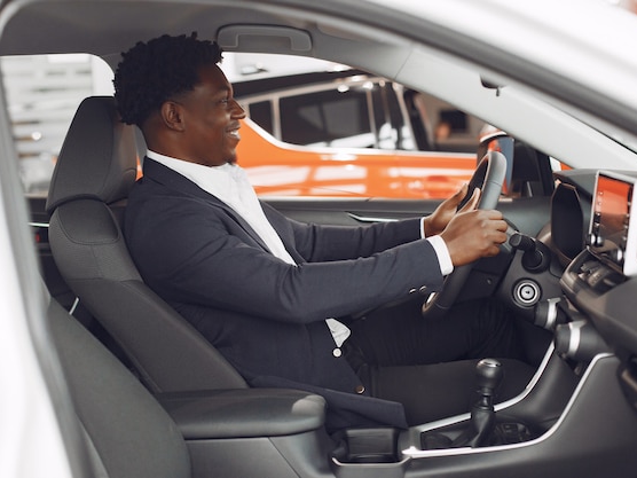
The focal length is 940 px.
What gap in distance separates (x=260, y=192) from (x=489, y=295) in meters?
2.76

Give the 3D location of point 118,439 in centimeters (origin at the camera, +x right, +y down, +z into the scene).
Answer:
(-24, 24, 115)

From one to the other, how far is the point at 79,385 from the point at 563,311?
102cm

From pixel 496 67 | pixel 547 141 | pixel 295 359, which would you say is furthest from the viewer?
pixel 547 141

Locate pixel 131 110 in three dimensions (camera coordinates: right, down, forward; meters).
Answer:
(-0.40, -0.27, 2.02)

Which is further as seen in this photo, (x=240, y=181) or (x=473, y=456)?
(x=240, y=181)

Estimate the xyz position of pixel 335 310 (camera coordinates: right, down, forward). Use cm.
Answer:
(3, 13, 174)

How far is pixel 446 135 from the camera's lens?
248 inches

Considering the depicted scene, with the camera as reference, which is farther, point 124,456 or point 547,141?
point 547,141

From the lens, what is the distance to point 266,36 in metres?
2.34

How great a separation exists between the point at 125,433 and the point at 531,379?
3.83 ft

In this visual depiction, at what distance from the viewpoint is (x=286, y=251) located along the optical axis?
2.25 metres

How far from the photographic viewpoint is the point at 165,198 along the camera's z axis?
74.7 inches

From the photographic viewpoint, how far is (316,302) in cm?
173

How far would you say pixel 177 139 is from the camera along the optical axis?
2032 mm

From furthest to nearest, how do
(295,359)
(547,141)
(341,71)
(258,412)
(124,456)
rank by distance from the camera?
(341,71)
(547,141)
(295,359)
(258,412)
(124,456)

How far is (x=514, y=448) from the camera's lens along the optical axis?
172 centimetres

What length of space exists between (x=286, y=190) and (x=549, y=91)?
160 inches

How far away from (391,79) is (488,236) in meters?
0.70

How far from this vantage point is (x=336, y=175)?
5.16m

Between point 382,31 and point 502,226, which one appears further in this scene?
point 502,226

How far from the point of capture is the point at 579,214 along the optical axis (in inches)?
81.5

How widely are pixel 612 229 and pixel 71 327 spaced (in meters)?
0.87
